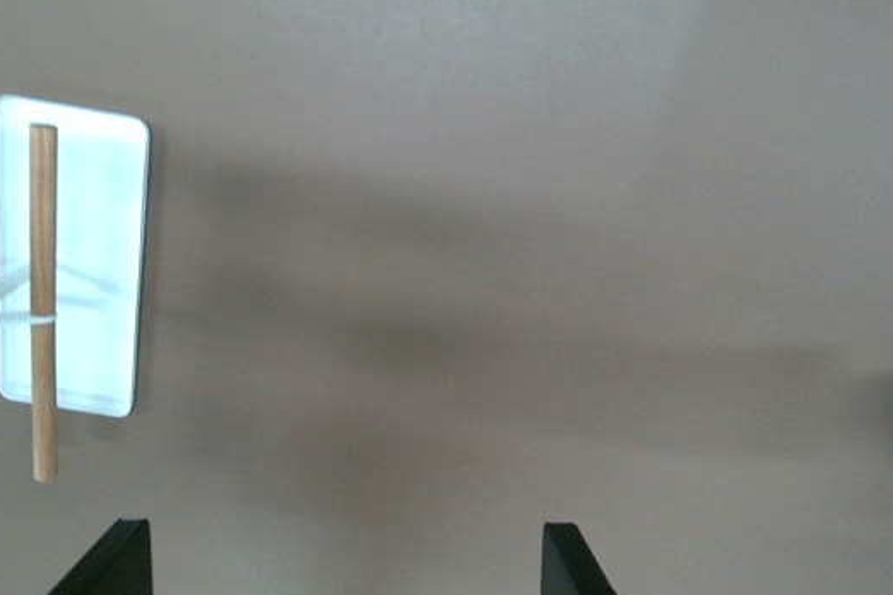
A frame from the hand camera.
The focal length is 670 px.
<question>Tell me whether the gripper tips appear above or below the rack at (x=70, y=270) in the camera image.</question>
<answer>Below.</answer>
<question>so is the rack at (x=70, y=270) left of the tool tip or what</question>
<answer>Yep.</answer>
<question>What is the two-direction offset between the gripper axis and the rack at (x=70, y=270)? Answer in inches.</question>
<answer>9.1 to the left; 1.7 up</answer>
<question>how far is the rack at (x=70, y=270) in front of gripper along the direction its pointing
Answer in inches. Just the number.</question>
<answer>13.2</answer>
